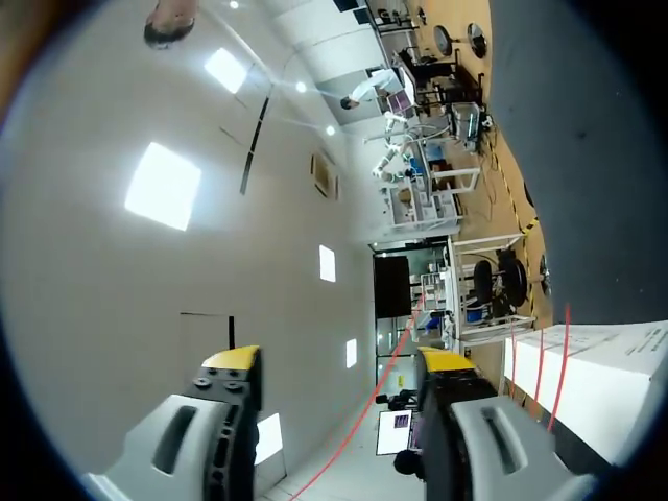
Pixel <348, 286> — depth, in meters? 4.753 m
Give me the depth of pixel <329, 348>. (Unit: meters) 3.633 m
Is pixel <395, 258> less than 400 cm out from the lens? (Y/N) Y
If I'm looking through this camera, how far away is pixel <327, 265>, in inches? 154.3 in
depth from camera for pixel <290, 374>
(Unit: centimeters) 250.9 cm
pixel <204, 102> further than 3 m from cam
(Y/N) N
